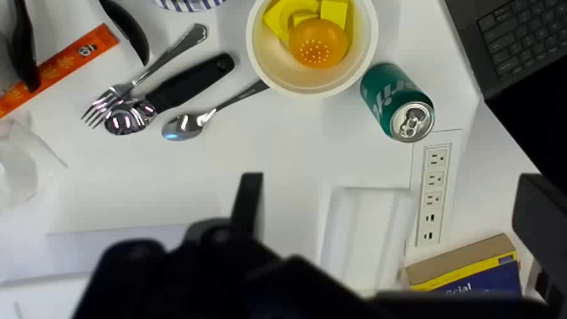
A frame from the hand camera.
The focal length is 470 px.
closest between the spot at x=70, y=314 and the spot at x=502, y=229 - the spot at x=70, y=314
estimated depth of the spot at x=386, y=309 - 4 inches
further back: the spot at x=223, y=244 or the spot at x=338, y=81 - the spot at x=338, y=81
